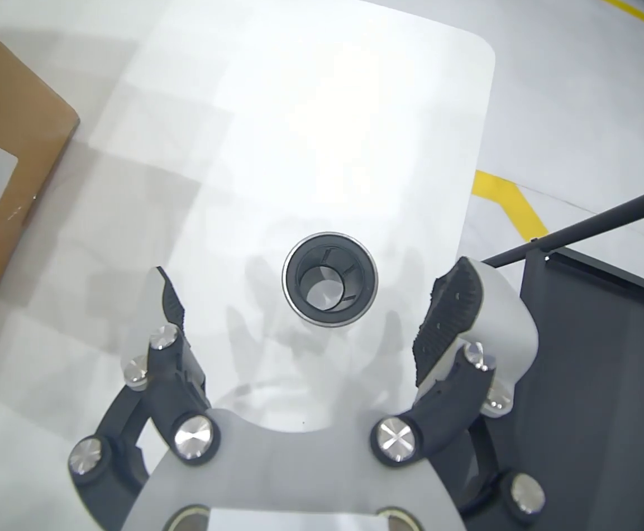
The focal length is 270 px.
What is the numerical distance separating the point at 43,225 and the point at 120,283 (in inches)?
3.71

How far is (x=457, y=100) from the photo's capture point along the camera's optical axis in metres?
0.251

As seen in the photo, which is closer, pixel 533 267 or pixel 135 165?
pixel 135 165

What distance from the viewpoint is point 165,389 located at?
6.8 centimetres

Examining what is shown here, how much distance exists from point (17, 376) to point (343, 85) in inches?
14.83

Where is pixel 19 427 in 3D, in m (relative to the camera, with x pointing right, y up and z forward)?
(-0.238, -0.129, 0.180)

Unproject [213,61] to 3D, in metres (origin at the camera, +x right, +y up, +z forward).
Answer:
(-0.109, 0.201, 0.244)

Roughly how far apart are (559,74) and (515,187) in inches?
25.70

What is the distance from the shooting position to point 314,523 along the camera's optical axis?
4.7cm

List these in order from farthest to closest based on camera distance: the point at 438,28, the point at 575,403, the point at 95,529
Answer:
the point at 575,403, the point at 438,28, the point at 95,529

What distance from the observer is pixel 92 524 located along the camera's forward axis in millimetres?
173

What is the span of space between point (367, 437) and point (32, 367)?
27.7 centimetres

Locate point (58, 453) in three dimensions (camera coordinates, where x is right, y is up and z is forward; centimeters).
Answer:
(-20.1, -14.5, 18.0)

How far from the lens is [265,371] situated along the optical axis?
7.88 inches

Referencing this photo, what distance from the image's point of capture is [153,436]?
0.616ft

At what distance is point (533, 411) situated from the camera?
16.09 inches

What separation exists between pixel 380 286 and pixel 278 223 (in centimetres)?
9.7

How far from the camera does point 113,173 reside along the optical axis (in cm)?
21.9

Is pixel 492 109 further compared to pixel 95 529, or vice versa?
pixel 492 109

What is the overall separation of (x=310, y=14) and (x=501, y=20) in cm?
148.2

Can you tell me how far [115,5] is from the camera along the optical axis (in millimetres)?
254

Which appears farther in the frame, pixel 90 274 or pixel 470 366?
pixel 90 274

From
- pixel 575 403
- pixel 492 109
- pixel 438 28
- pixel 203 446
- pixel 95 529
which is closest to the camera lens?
pixel 203 446
